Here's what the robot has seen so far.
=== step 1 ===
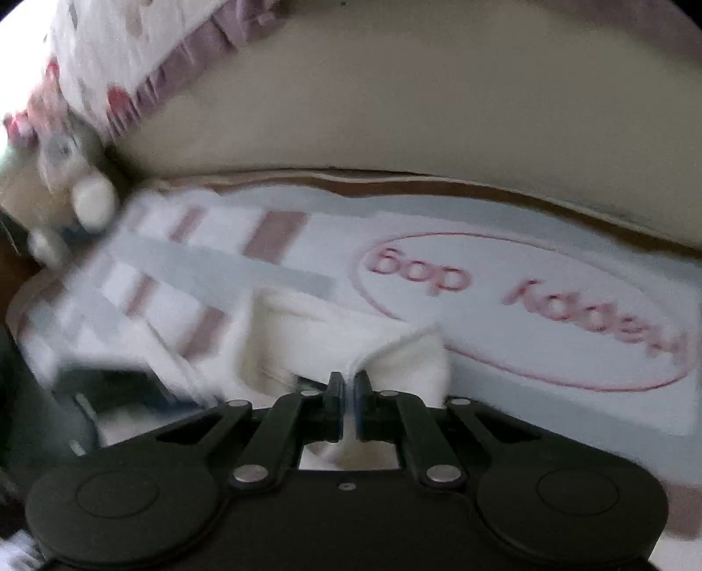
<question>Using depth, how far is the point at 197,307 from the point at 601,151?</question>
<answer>My estimate is 34.4cm.</answer>
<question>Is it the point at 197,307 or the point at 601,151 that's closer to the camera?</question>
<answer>The point at 601,151 is closer.</answer>
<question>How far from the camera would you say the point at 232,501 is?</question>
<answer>It's about 4.9cm away.</answer>
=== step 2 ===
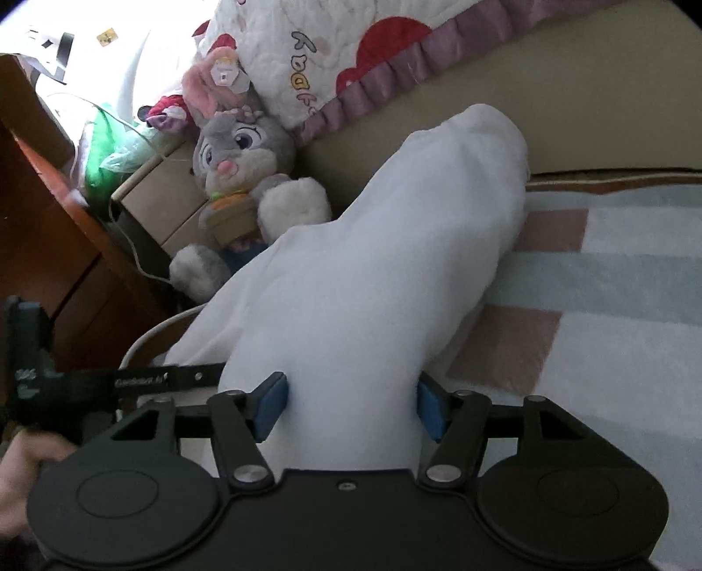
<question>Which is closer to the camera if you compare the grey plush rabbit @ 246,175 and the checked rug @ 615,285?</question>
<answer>The checked rug sits closer.</answer>
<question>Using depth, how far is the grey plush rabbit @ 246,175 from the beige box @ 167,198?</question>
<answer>They're about 25.0cm apart.</answer>
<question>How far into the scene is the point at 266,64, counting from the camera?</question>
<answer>About 46.8cm from the camera.</answer>
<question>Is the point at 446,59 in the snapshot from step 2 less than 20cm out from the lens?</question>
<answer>no</answer>
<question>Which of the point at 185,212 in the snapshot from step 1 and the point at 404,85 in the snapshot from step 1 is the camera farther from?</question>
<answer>The point at 185,212 in the snapshot from step 1 is the farther one.</answer>
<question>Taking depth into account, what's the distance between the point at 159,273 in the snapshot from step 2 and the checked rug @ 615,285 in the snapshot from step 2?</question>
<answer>Estimated: 77.4cm.</answer>
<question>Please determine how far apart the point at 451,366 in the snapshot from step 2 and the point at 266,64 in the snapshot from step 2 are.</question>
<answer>Looks like 58.2cm.</answer>
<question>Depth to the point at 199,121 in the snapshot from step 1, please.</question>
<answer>30.3cm.</answer>
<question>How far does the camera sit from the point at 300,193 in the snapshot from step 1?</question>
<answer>Somewhere near 28.3cm.</answer>
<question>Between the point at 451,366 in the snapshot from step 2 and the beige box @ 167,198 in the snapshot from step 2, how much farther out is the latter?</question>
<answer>Approximately 44.9cm.</answer>
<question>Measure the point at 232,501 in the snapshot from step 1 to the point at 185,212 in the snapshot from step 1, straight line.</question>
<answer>About 37.7cm apart.</answer>
